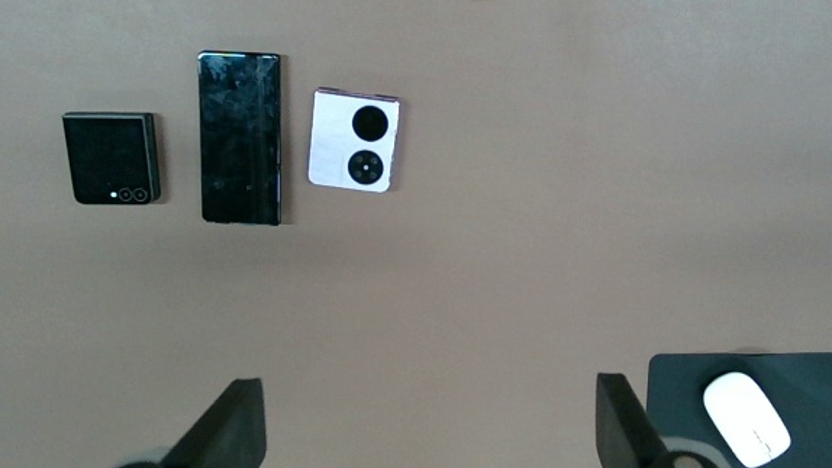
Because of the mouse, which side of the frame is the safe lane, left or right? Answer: left
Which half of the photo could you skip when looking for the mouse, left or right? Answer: left
